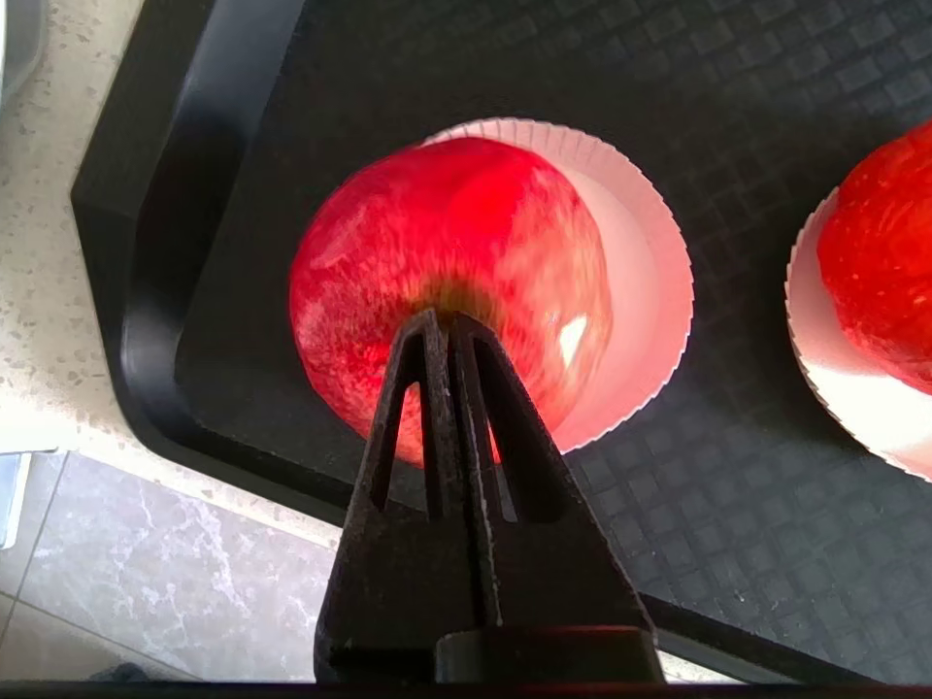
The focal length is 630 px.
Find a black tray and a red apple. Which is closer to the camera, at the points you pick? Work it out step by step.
Black tray: at (792, 547), depth ≈ 20.5 cm
Red apple: at (914, 246), depth ≈ 16.0 cm
Comparison: 16.0 < 20.5
Answer: red apple
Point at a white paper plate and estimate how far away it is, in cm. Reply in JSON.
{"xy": [646, 249], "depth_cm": 20.6}
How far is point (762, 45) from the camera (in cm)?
21.9
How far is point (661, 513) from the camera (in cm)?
21.0
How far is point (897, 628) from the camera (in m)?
0.199
